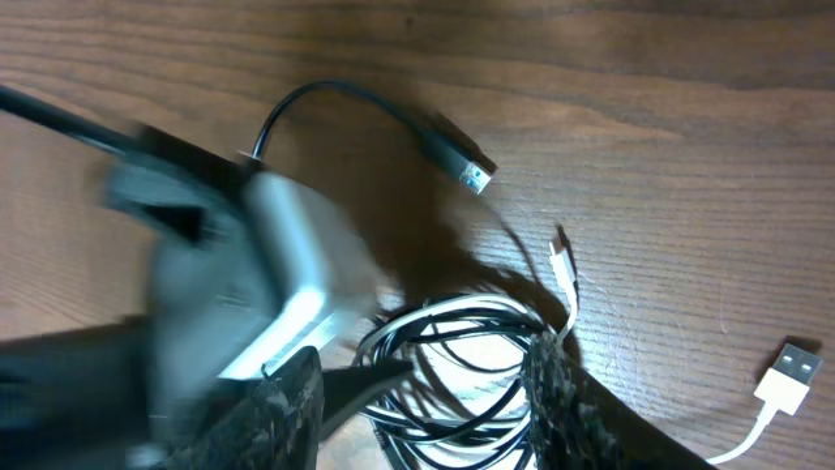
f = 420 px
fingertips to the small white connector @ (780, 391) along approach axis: 6.4 centimetres
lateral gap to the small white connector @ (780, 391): Right 15.7 centimetres
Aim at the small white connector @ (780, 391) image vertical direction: Down
